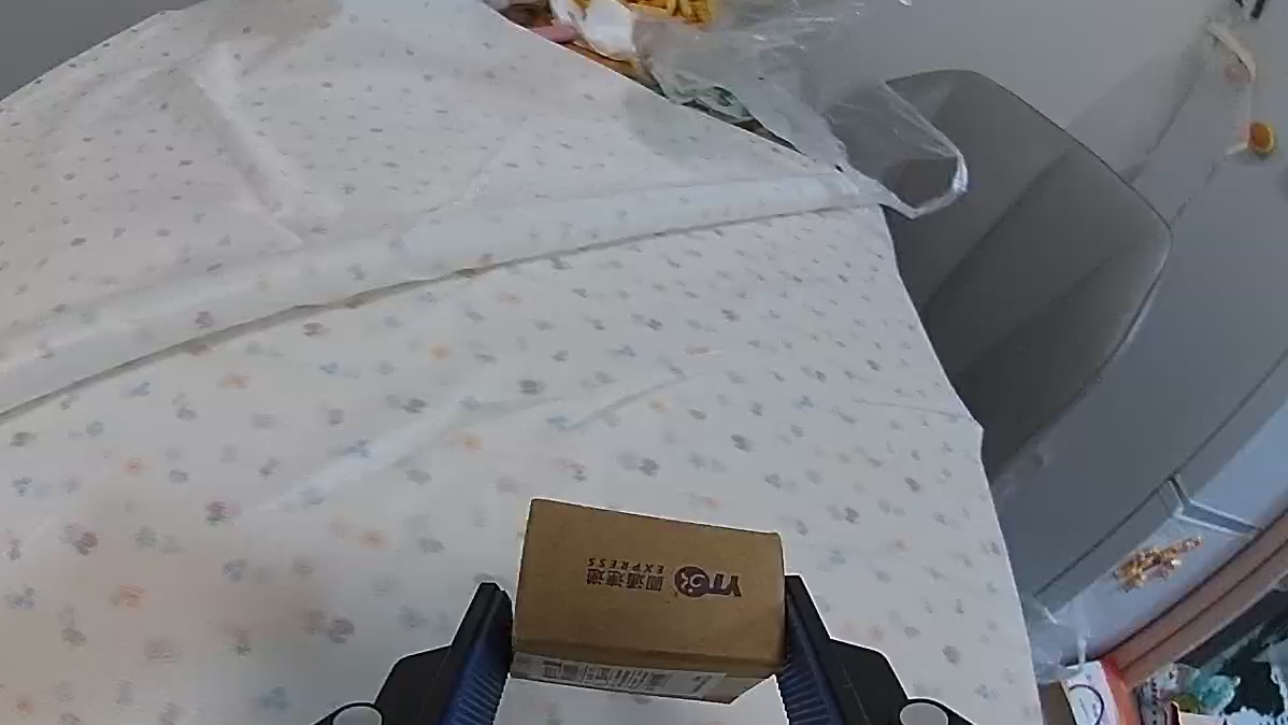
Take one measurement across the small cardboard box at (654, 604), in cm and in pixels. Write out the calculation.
Real size ≈ 4.5 cm
Endpoints: (519, 587), (783, 621)
Apparent size = √((783 − 519)² + (621 − 587)²) = 266 px
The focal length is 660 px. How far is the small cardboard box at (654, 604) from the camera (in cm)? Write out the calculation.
Depth = focal length × real size / apparent size = 660 × 4.5 / 266 = 11.2 cm
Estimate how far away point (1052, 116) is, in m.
0.886
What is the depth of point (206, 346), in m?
0.208
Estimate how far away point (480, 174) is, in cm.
34.4
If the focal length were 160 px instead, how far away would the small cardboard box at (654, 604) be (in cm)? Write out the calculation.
Depth = focal length × real size / apparent size = 160 × 4.5 / 266 = 2.7 cm
